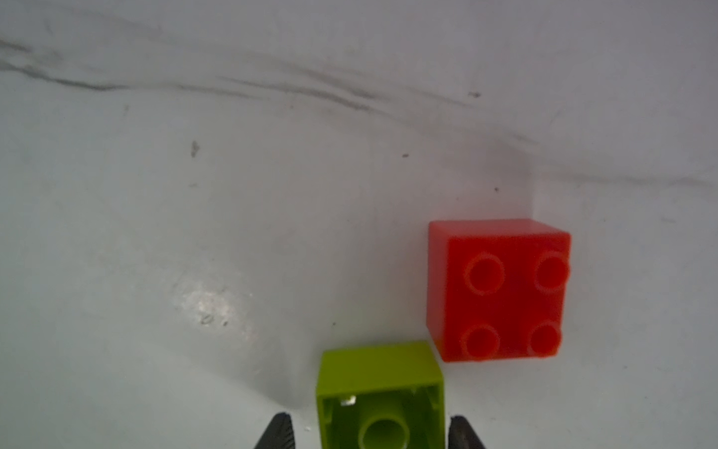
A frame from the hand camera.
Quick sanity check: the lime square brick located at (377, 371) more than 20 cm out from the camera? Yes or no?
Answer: no
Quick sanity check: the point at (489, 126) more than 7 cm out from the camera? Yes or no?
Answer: yes
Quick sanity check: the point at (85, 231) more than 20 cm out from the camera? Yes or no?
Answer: no
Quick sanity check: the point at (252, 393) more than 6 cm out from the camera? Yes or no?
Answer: yes
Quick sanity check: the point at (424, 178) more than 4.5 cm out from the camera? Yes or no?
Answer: yes
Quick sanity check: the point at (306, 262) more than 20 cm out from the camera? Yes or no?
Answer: no
